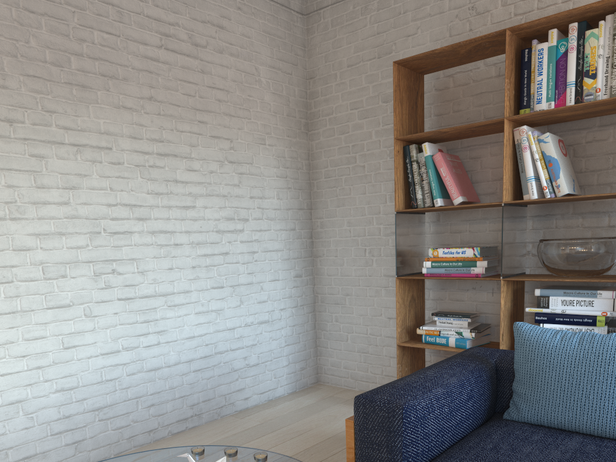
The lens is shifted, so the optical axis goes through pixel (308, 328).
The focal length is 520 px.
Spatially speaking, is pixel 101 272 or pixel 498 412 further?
pixel 101 272

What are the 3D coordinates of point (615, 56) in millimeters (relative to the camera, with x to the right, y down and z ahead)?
(1414, -1250, 2410)

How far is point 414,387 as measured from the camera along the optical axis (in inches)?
74.4

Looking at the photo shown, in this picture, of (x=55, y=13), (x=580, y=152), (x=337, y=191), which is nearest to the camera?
(x=55, y=13)

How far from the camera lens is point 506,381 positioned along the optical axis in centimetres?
227

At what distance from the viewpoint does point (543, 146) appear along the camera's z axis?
105 inches

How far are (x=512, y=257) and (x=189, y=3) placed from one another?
7.96 feet

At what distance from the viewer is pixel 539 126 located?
297cm

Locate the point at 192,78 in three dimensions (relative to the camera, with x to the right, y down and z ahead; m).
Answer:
(-0.71, -1.53, 3.20)

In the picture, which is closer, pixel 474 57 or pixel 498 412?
pixel 498 412

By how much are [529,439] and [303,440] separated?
4.90ft

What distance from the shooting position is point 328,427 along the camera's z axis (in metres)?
3.33

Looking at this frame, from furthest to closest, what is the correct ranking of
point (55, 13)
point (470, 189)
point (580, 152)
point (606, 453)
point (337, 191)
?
point (337, 191) > point (470, 189) > point (580, 152) > point (55, 13) > point (606, 453)

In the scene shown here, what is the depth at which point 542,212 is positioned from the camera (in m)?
3.03

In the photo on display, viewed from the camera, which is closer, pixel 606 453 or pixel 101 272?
pixel 606 453

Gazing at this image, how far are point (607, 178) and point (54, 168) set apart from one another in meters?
2.87

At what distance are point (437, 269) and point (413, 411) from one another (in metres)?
1.57

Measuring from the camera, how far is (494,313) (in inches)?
130

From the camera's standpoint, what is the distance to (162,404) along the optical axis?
10.6 feet

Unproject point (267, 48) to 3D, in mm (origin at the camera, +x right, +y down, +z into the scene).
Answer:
(-278, -1951, 3650)

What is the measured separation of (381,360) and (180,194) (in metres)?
1.85

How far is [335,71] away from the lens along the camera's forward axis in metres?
3.80

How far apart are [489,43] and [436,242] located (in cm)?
118
